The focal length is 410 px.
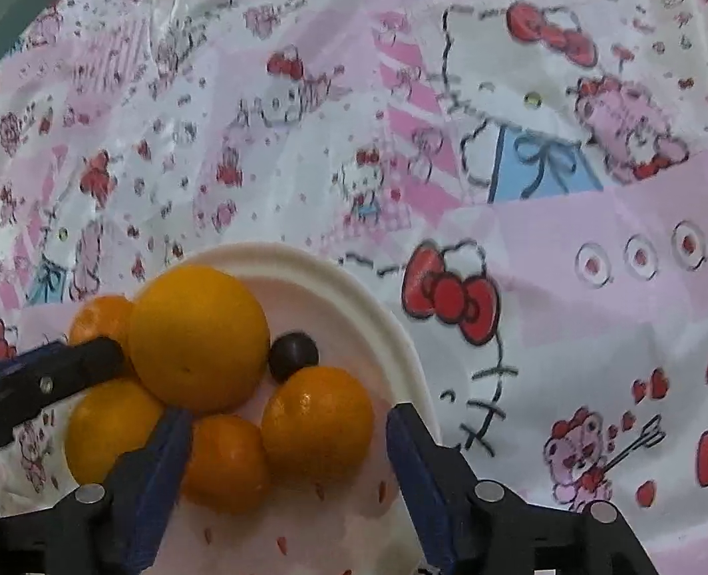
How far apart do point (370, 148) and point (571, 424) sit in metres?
0.15

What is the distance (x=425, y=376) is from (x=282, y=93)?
0.579 ft

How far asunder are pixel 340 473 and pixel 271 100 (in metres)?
0.20

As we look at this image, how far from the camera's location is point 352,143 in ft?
0.65

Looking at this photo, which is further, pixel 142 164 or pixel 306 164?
pixel 142 164

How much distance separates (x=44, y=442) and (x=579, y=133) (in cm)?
35.5

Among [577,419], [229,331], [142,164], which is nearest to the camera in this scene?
[577,419]

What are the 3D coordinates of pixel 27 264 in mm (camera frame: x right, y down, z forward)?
(-261, -23, 255)

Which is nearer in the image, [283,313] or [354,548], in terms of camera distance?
[354,548]

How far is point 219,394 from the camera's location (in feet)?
0.51

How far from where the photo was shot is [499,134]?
169 millimetres

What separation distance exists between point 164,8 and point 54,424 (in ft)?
1.27

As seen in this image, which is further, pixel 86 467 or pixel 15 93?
pixel 15 93

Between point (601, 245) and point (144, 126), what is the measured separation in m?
0.28

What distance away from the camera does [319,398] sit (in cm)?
13.9

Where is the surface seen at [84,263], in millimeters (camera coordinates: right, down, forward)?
(-180, -19, 235)

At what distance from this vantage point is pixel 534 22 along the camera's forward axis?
0.18 metres

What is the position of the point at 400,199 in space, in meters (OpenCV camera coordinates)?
(0.021, -0.038, 0.178)

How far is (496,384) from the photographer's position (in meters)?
0.14

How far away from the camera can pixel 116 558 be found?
5.3 cm

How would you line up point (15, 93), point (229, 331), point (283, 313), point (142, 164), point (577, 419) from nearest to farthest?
point (577, 419) → point (229, 331) → point (283, 313) → point (142, 164) → point (15, 93)

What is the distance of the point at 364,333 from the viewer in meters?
0.16

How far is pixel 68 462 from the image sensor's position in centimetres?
14.0
